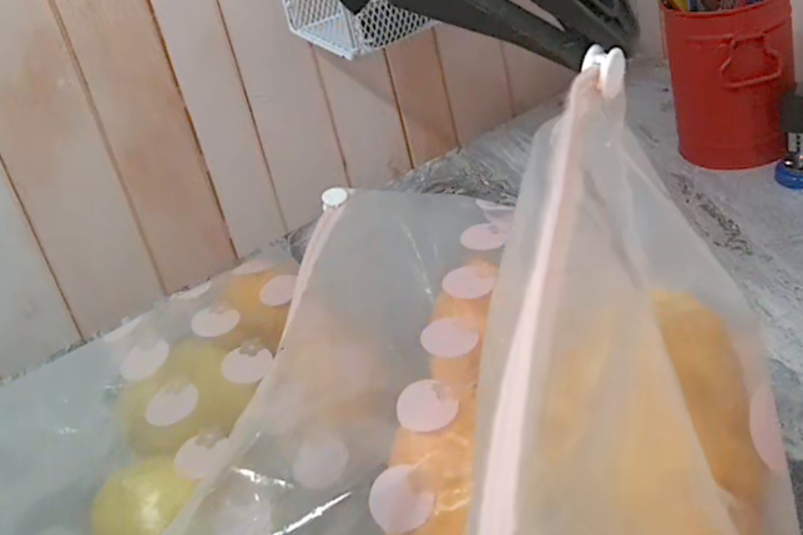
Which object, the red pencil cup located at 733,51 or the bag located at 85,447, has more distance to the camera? The red pencil cup
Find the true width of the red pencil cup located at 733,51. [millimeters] Approximately 86 mm
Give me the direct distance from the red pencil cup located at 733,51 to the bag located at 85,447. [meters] Approximately 0.466 m
